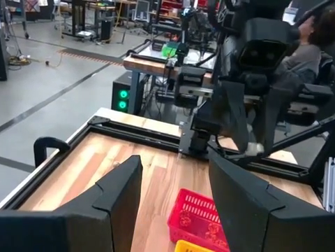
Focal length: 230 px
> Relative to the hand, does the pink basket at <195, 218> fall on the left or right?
Right.
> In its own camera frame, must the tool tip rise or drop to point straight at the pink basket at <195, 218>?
Down.
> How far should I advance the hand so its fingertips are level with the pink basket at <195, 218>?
Around 31.5 centimeters.
